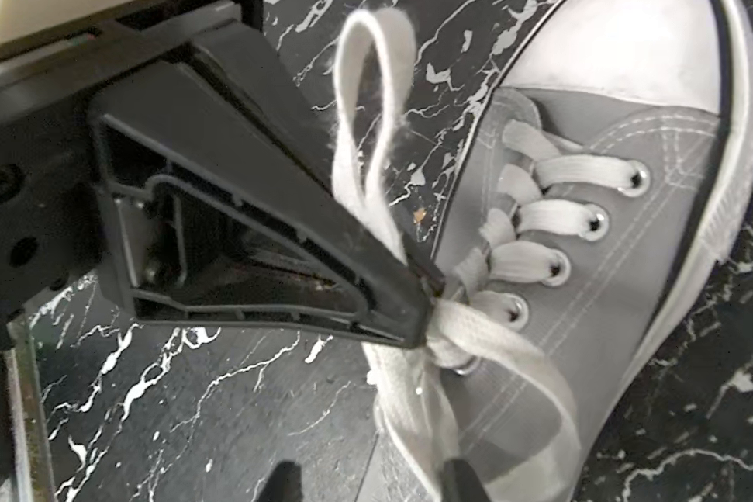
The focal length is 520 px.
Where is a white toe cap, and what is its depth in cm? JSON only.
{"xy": [625, 41], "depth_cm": 16.0}
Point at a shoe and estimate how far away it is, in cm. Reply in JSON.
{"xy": [589, 223], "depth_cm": 14.3}
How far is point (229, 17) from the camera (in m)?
0.142
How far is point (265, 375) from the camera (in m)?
0.244
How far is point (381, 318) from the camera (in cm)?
11.7
